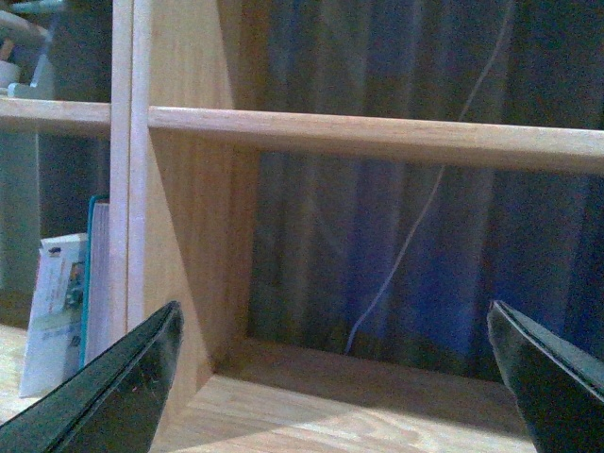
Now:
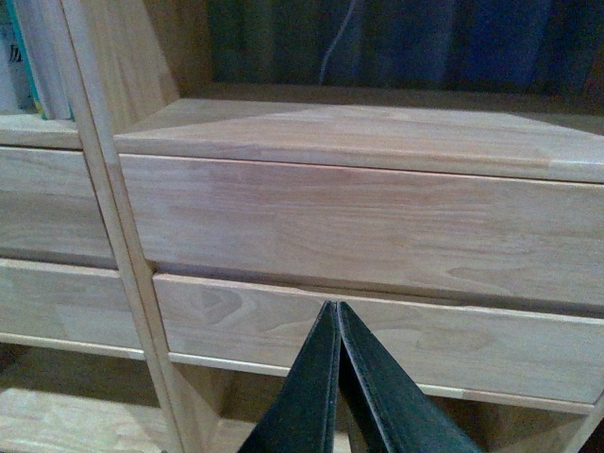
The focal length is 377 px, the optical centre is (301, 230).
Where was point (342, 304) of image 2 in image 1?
on the gripper
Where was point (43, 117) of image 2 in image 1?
hidden
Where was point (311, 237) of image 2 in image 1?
out of view
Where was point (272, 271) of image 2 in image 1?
out of view
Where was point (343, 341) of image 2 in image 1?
on the gripper
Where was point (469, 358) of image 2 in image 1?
out of view
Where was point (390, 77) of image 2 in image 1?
[416, 346]
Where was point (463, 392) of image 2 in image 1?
out of view
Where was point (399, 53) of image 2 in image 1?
[425, 326]
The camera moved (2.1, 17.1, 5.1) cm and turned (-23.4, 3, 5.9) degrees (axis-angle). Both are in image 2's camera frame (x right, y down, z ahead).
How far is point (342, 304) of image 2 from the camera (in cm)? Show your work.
Match in image 1: it moves with the camera, so can't triangulate
Estimated depth ≈ 9.4 cm
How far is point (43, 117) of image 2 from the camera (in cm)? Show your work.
Match in image 1: hidden, so can't triangulate
Estimated depth ≈ 40.4 cm
